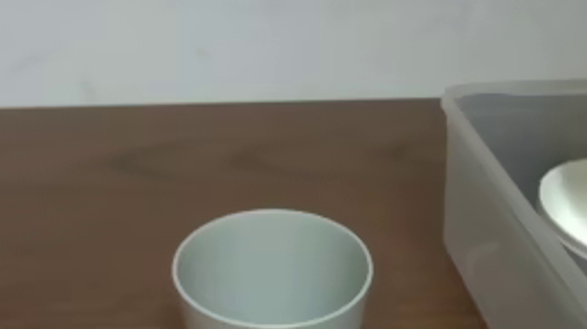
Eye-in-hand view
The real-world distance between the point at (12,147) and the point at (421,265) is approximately 12.1 in.
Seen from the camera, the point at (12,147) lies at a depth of 21.5 in.
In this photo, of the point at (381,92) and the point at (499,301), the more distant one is the point at (381,92).
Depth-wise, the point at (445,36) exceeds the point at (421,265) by 7.3 in.
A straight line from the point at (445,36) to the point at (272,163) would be 7.6 in long.
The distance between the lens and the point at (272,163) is 20.9 in.
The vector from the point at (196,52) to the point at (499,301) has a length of 13.5 in.
